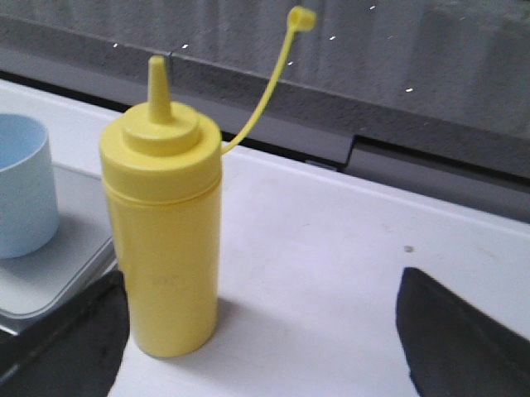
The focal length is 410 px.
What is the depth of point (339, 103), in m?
0.425
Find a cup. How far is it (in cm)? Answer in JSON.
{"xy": [28, 198], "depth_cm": 26.8}
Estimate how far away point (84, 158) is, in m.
0.463
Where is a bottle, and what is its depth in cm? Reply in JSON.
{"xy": [161, 150], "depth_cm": 19.1}
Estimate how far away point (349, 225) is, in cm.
41.1
